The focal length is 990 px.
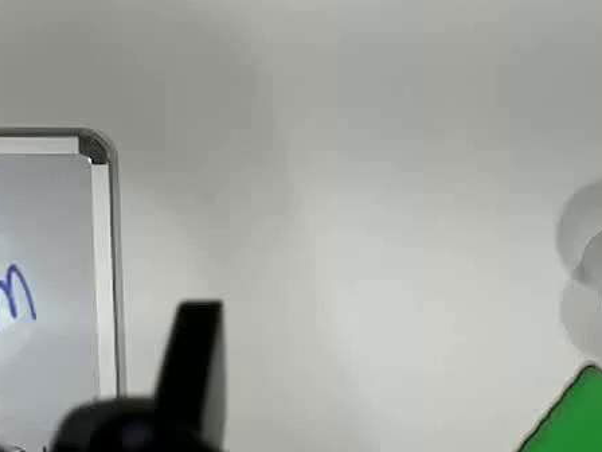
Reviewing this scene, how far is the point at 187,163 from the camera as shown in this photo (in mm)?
678

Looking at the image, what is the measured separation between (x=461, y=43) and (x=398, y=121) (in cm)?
6.8

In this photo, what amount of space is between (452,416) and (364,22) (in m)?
0.300

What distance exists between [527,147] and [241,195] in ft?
0.672

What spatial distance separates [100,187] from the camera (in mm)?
674

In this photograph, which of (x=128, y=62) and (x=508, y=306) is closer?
(x=128, y=62)

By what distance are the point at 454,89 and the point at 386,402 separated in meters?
0.236

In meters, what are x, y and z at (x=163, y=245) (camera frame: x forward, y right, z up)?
(0.689, -0.096, -0.014)

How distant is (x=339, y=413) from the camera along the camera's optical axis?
73.3 centimetres

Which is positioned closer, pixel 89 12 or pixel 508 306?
pixel 89 12

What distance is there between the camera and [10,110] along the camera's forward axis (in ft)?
2.162

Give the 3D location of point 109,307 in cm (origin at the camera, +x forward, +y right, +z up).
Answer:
(69.5, -13.5, -5.7)

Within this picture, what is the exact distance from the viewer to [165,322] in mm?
703

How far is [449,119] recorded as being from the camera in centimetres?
68.7

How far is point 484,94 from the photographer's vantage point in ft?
2.249

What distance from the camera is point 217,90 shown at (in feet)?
2.193

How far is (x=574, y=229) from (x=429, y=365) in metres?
0.145

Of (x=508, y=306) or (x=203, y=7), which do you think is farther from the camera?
(x=508, y=306)

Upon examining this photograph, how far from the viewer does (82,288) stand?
2.264 ft

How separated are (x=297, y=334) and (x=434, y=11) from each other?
0.811ft

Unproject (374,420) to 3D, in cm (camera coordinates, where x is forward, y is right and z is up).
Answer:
(73.7, 5.5, -14.6)
